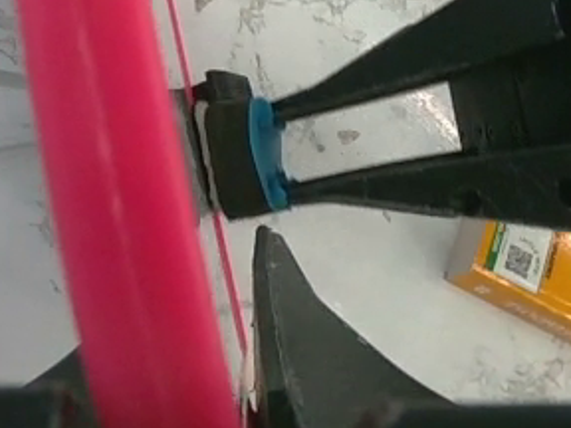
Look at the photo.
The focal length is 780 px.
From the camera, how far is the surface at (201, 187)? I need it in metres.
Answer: around 0.233 m
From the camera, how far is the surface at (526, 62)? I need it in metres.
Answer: around 0.211 m
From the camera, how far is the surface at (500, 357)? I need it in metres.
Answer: around 0.364 m
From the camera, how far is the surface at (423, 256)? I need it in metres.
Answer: around 0.363 m
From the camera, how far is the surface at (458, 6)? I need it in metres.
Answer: around 0.200 m
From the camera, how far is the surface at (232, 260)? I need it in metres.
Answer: around 0.329 m
